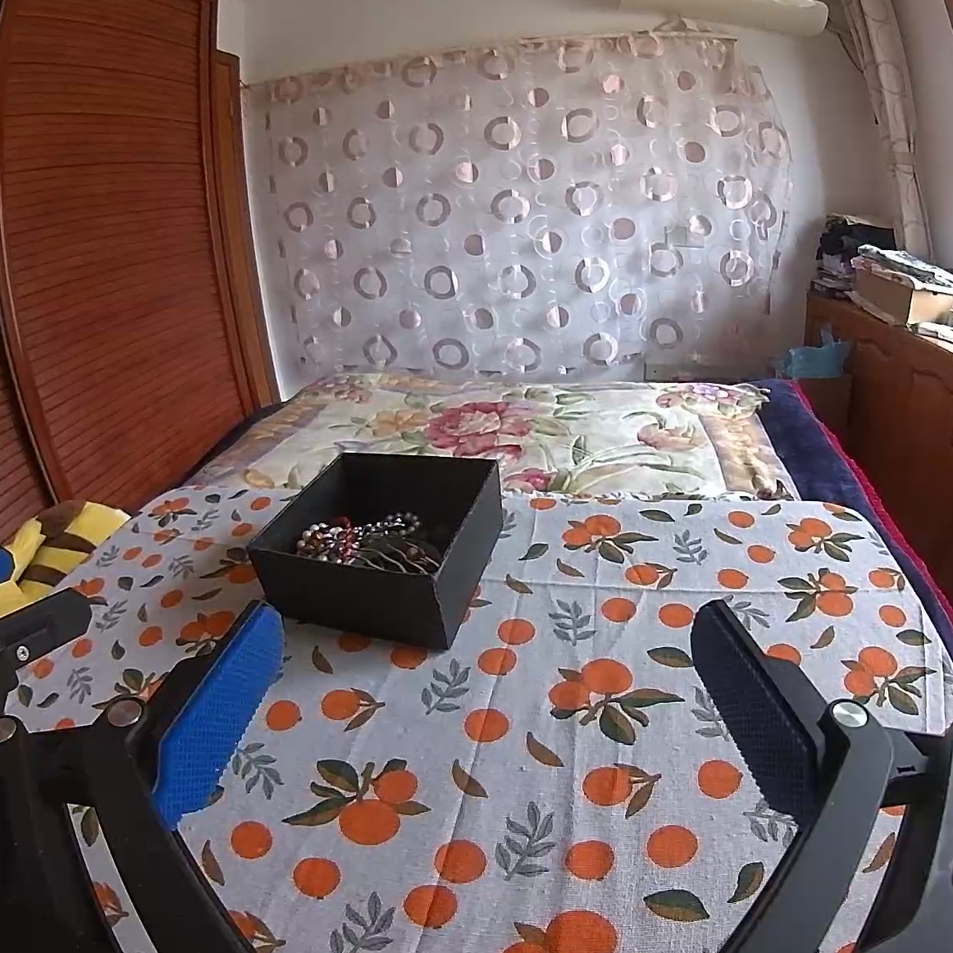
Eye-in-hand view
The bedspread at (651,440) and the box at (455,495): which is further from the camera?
The bedspread sits farther back.

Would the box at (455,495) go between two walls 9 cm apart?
no

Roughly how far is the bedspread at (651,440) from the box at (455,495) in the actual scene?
That's roughly 82.6 cm.

